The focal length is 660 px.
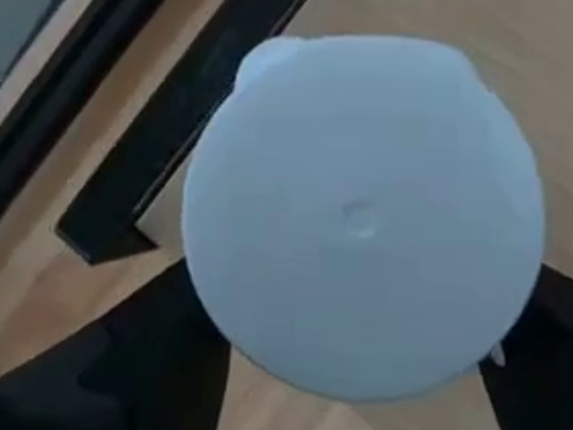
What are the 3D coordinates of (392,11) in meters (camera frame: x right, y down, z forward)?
(0.024, -0.047, 0.148)

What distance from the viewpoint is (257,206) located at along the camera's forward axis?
0.232ft

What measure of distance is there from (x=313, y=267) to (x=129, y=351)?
0.067ft

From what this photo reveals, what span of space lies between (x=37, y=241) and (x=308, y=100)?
279mm

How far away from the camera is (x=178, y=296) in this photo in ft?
0.270

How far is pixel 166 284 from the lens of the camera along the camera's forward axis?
8.7cm

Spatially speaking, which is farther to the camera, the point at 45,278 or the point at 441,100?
the point at 45,278

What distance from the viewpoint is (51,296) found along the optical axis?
12.61 inches

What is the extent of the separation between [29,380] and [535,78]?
4.83 inches

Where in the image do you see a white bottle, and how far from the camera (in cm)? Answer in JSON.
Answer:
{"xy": [361, 272], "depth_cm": 6.9}

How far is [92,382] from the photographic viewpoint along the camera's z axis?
63 millimetres

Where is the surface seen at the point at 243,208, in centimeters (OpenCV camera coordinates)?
(-0.5, -0.1, 7.1)

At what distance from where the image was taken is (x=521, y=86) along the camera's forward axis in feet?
0.476

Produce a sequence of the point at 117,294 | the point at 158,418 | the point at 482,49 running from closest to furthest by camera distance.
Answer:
the point at 158,418 < the point at 482,49 < the point at 117,294

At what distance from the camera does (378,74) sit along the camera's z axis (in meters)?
0.069

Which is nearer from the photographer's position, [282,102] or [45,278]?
[282,102]

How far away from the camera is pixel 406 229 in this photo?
0.068 meters

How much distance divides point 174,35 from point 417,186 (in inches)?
10.01
